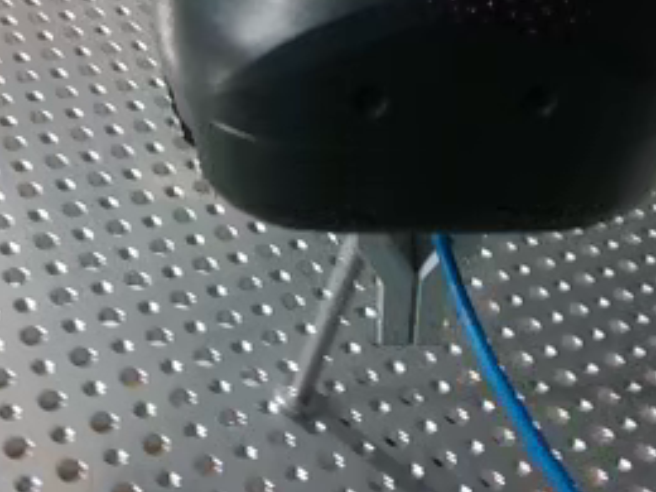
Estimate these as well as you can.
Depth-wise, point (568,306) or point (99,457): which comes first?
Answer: Point (99,457).
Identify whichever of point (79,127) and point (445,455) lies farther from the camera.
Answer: Point (79,127).
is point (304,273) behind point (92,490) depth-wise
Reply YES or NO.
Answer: YES.
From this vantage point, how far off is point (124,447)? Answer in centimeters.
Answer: 26.7 cm.
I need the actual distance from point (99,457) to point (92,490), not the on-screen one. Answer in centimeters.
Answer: 1.2 cm.
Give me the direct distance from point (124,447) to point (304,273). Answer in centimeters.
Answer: 10.6 cm.
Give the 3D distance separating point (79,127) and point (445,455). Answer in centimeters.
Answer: 21.8 cm.
